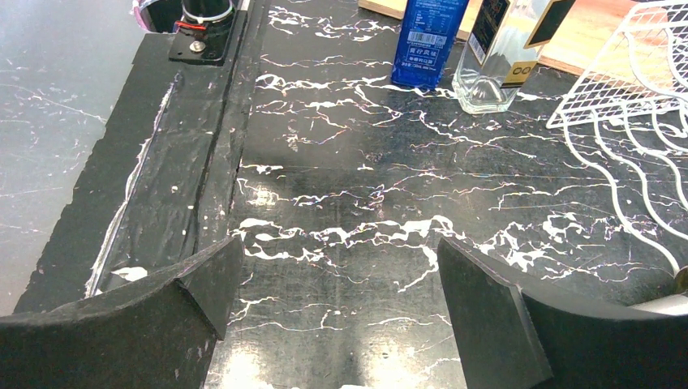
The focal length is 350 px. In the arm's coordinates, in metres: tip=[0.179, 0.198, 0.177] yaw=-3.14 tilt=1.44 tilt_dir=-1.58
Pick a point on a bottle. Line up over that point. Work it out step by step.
Bottle: pixel (517, 23)
Spot straight below the gripper: (325, 329)
Offset right in the image ≈ 0.170 m
Offset up in the image ≈ 0.248 m
Image right, in the arm's axes = (cos(yaw), sin(yaw)) = (cos(-3.14), sin(-3.14)) = (-1.000, -0.002)
Image up, in the arm's axes = (-sin(yaw), cos(yaw)) = (0.002, -1.000)
Move = offset right * image right + offset up * image up = 0.170 * (-1.000, -0.002) + 0.248 * (0.002, -1.000) = (-0.170, -0.248) m
Goal = tip + move = (0.179, 0.198) + (-0.170, -0.248) = (0.009, -0.050) m
Distance to move = sqrt((-0.170)^2 + (-0.248)^2) = 0.301 m
Lined up already (within 0.02 m)? 0.301 >= 0.02, so no
